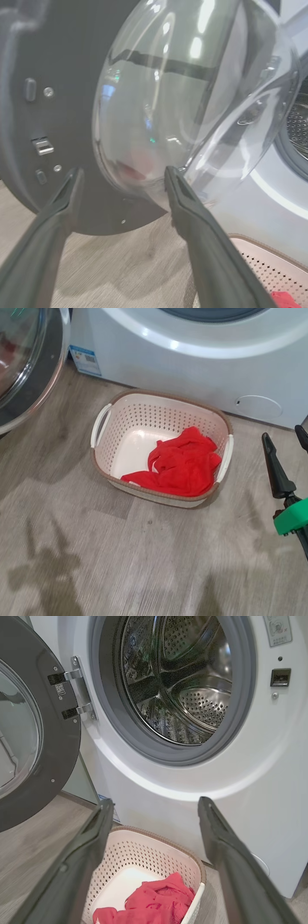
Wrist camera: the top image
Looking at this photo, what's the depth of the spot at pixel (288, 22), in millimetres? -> 387 mm.
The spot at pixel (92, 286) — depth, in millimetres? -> 536 mm.
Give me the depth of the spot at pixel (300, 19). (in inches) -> 14.8 in.
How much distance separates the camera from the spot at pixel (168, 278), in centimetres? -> 57.9 cm.
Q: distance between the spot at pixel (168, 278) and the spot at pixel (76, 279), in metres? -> 0.244 m.
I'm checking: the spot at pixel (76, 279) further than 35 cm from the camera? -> Yep.
